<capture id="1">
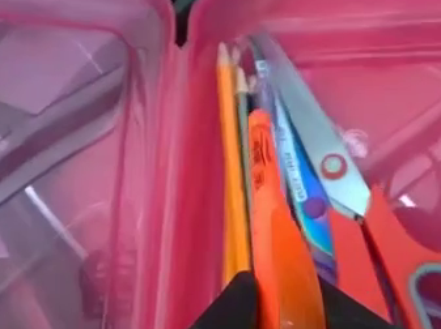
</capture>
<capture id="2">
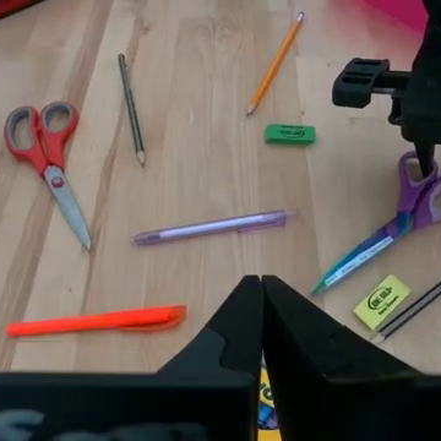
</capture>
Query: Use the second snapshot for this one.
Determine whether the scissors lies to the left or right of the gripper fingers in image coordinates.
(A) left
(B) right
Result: B
